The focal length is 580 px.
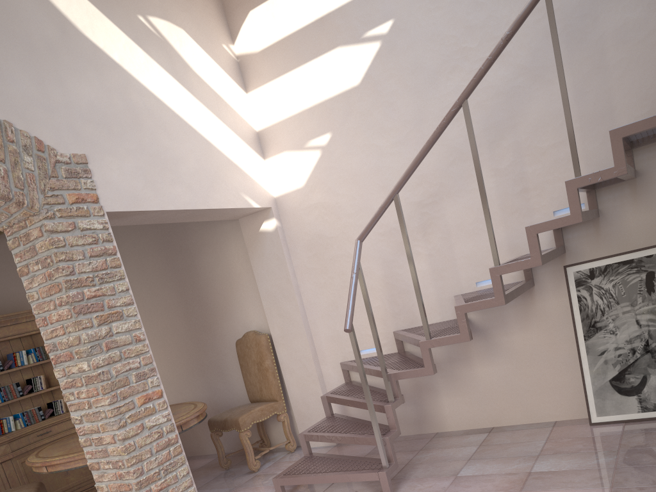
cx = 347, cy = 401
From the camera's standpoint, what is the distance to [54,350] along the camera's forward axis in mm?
3517

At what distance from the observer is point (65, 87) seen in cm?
345

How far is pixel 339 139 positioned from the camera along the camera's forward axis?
4.71 metres

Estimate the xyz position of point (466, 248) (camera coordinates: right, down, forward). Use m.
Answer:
(0.92, -1.18, 4.50)

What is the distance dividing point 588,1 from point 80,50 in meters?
3.20

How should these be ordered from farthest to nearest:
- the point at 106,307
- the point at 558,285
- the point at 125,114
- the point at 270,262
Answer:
the point at 270,262 > the point at 558,285 > the point at 125,114 > the point at 106,307

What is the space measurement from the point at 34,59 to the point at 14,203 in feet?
2.94

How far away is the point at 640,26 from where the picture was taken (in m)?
3.60

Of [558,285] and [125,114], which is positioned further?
[558,285]

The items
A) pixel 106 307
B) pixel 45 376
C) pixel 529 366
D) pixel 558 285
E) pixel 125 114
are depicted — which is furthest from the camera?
pixel 45 376

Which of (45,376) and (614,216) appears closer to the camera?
(614,216)

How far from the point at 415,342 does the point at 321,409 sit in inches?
62.6

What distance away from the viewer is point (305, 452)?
4.65 metres

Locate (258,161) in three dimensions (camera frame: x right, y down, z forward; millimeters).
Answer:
(-769, -2069, 5004)

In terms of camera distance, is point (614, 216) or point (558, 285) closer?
point (614, 216)

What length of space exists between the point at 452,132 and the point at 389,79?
65cm

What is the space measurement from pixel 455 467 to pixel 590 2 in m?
3.13

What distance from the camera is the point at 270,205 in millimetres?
5079

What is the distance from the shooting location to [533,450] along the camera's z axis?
4074mm

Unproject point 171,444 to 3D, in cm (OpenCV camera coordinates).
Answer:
(-116, 29, 381)

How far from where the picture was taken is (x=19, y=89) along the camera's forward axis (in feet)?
10.5

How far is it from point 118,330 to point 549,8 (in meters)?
2.99

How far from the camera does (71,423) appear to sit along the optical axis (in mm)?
6046
